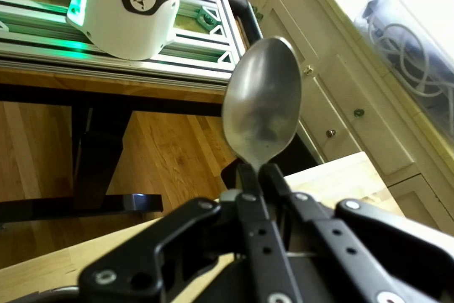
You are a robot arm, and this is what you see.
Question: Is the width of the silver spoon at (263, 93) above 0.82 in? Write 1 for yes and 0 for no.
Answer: 1

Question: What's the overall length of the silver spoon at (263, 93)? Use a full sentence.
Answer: From one end to the other, the silver spoon at (263, 93) is roughly 6.8 cm.

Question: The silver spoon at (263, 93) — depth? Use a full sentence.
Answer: The silver spoon at (263, 93) has a depth from the camera of 16.5 cm.

